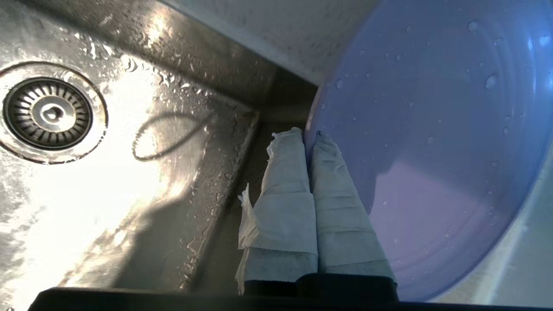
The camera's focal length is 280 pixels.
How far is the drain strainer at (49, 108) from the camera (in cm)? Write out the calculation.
True size ≈ 8.4 cm
Opposite edges: (32, 144), (63, 82)
Size in pixels = √((63 - 32)² + (144 - 82)²) = 69 px
Depth = focal length × true size / size in pixels = 280 × 8.4 / 69 = 34.1 cm
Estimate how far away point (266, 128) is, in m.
0.399
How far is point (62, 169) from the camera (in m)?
0.349
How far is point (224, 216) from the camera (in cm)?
42.0
